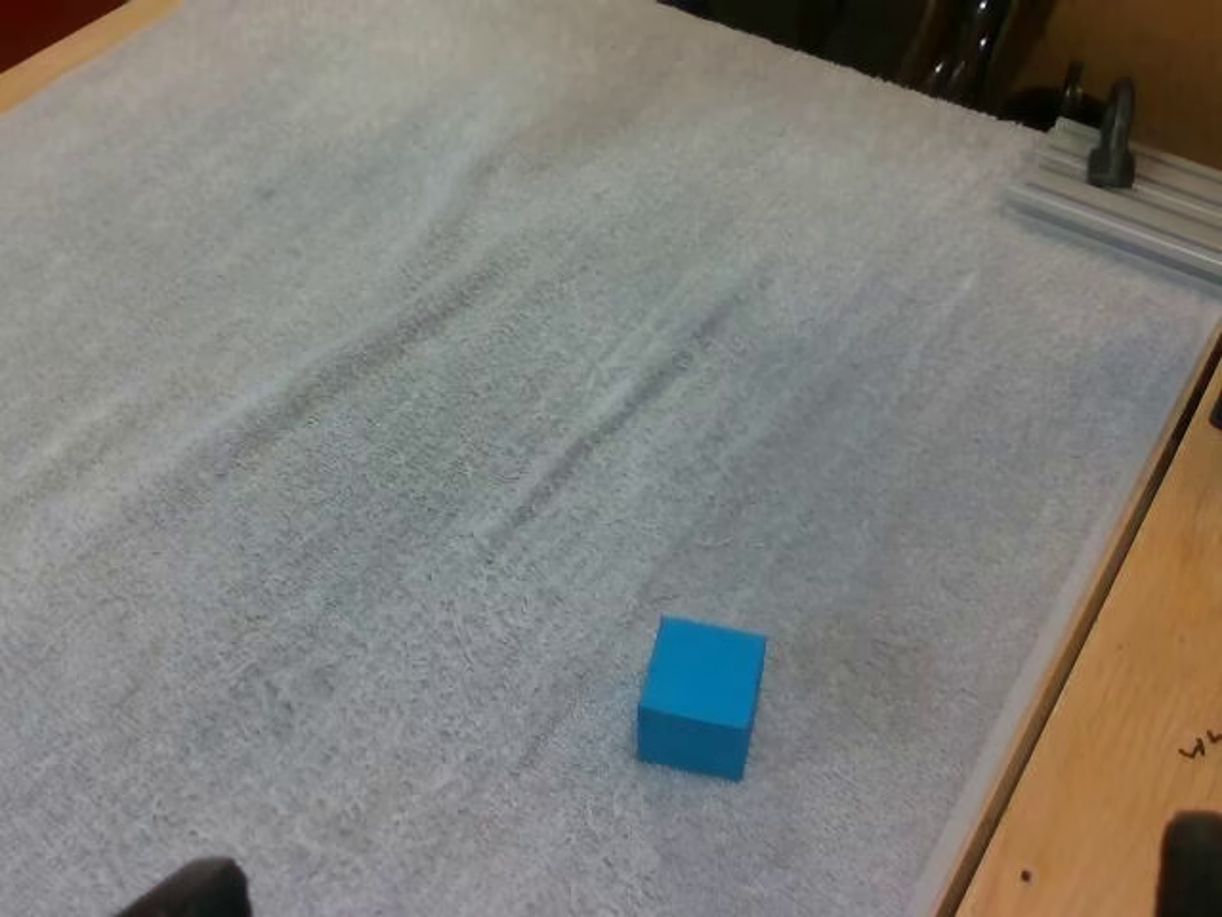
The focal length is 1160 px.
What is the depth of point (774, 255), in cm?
46.6
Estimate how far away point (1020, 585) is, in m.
0.37
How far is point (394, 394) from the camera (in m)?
0.40
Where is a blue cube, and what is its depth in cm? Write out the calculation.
Position in the image: (701, 696)
Edge pixels: (686, 770), (712, 625)
Span in the image = √((712 - 686)² + (770 - 625)²) = 147 px
Actual span ≈ 4.0 cm
Depth = focal length · actual span / span in the image = 1160 · 4.0 / 147 = 31.6 cm
